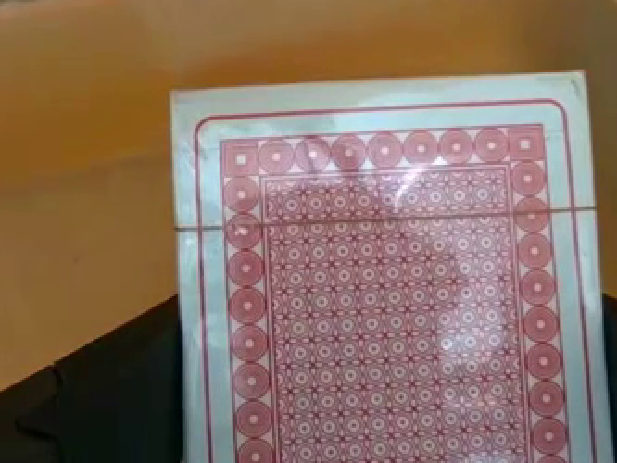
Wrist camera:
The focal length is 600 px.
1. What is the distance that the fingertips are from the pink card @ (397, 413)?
2.3 cm
